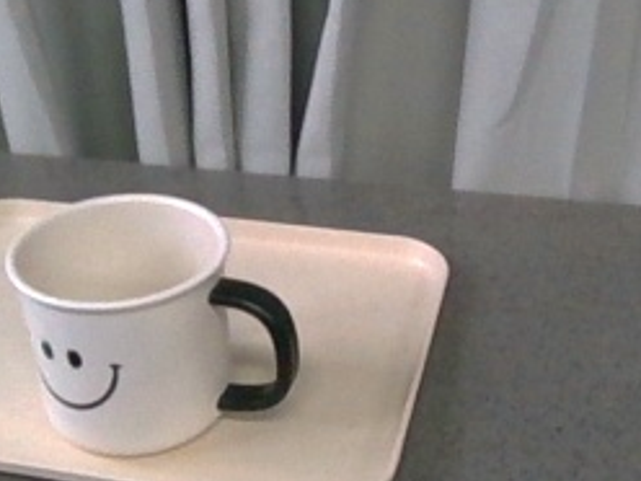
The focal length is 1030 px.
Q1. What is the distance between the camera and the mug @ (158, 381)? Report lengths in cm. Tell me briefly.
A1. Roughly 43.7 cm from the viewpoint.

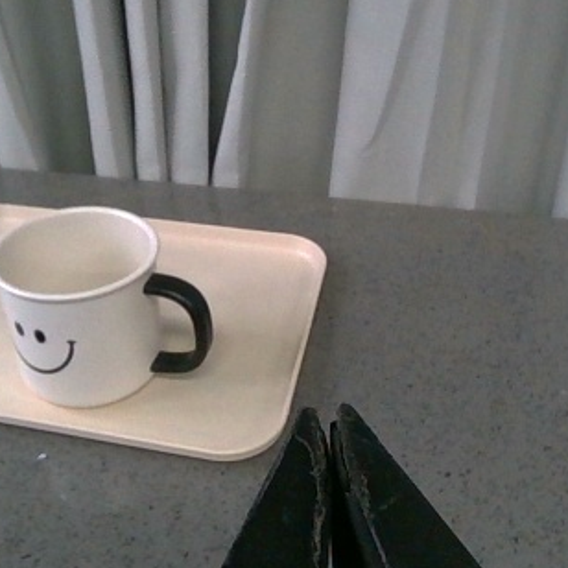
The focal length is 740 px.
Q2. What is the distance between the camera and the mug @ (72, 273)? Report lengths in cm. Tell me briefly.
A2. Roughly 46.3 cm from the viewpoint.

